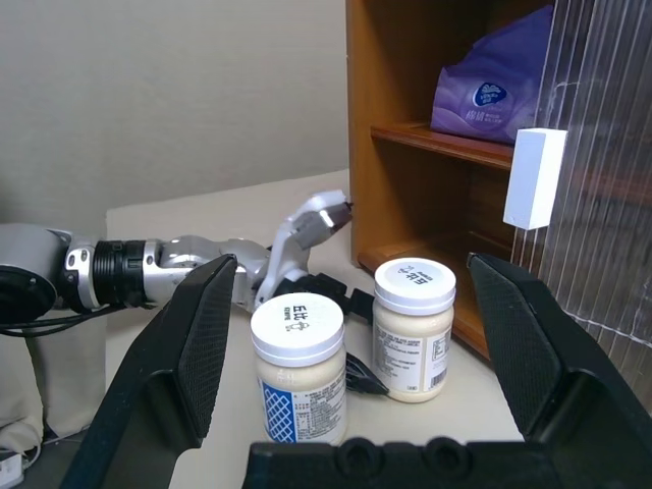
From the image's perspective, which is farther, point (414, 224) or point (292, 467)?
point (414, 224)

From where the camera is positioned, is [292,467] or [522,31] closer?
[292,467]

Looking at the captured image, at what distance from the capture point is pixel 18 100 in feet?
2.701

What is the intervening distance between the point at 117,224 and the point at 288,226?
1.337 feet

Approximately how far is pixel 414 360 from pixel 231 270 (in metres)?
0.200

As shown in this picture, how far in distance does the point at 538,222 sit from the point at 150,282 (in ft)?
0.958

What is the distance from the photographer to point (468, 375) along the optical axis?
0.314m

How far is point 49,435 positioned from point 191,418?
4.181ft

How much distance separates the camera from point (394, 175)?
1.445 feet

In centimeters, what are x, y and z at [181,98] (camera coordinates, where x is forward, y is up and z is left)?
(92.7, 33.9, 32.3)

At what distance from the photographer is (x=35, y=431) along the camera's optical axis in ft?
3.257

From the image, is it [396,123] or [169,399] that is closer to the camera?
[169,399]

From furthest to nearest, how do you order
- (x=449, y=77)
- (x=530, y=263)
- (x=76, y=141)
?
(x=76, y=141), (x=449, y=77), (x=530, y=263)

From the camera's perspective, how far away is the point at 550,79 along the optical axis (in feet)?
0.739

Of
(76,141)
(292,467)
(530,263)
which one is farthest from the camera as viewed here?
(76,141)

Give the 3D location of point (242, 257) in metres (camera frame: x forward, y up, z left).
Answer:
(0.358, -0.012, 0.069)

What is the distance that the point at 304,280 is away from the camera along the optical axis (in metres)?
0.332

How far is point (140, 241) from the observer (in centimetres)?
34.6

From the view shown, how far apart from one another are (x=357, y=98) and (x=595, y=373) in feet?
1.217

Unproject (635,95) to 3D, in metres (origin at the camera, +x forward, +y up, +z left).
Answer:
(0.193, 0.072, -0.153)

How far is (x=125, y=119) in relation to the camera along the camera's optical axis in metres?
0.903

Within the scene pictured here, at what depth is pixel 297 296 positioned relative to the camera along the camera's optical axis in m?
0.259

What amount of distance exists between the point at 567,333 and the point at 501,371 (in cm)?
2.1
